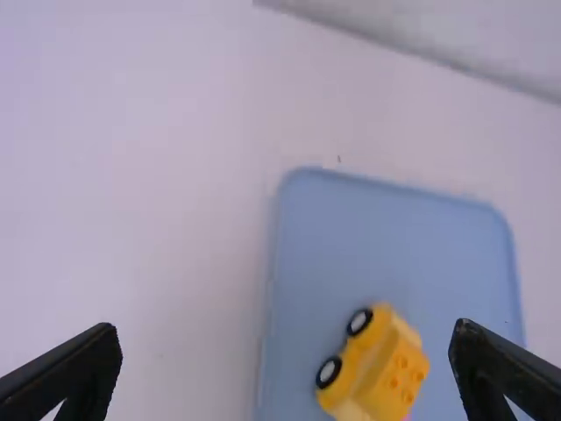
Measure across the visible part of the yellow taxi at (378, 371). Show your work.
True size: about 6.5 cm
Edge pixels: (342, 349), (417, 396)
Size in pixels = sqrt((417 - 342)^2 + (396 - 349)^2) = 89 px
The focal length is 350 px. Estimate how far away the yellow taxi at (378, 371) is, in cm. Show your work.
Depth = focal length * true size / size in pixels = 350 * 6.5 / 89 = 25.6 cm
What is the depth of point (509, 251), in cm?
38.6
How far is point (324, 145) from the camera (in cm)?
35.3
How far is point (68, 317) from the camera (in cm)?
24.9
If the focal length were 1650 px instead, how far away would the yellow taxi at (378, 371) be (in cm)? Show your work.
Depth = focal length * true size / size in pixels = 1650 * 6.5 / 89 = 120.5 cm
